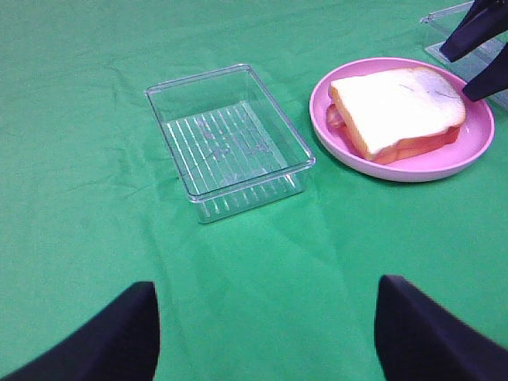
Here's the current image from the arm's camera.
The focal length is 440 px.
The plate at pixel [440, 163] is to the right of the end effector, true?
A) No
B) Yes
=> B)
